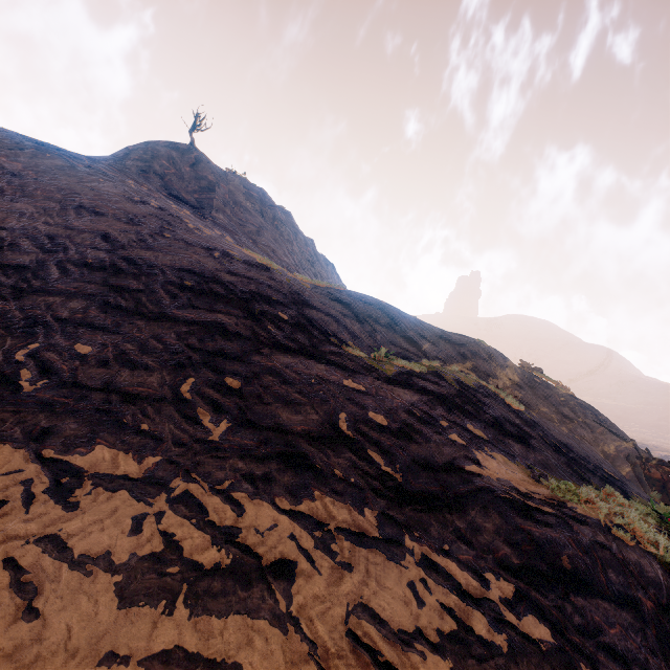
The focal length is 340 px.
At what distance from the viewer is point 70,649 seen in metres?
2.36

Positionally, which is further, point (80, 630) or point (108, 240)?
point (108, 240)

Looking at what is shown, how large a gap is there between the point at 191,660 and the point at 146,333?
6.52 m

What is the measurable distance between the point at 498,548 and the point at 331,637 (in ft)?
9.08

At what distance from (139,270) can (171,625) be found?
9.86 metres

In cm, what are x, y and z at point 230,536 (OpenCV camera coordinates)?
(-113, 218, 363)

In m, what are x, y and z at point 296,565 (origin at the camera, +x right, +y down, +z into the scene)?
(-0.40, 2.39, 3.47)

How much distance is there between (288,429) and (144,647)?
3448mm

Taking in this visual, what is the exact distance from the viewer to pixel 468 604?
12.0 ft

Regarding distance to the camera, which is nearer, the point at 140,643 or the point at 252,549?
the point at 140,643

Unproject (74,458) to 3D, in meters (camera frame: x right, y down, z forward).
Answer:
(-3.27, 1.55, 4.21)

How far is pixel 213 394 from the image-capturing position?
626 centimetres

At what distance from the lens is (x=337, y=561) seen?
366cm

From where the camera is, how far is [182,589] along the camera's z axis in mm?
2963

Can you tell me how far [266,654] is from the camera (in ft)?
8.62

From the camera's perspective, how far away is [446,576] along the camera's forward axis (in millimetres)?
3920

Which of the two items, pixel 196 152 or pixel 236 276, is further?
pixel 196 152

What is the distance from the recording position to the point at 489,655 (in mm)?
3170

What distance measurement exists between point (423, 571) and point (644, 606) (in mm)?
2989

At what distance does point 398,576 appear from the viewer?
3.71 m

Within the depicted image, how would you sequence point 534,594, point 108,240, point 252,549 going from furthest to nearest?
point 108,240 → point 534,594 → point 252,549

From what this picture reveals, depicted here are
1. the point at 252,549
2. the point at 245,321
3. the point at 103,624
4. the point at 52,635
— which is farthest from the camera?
the point at 245,321

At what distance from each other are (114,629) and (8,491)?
83.8 inches
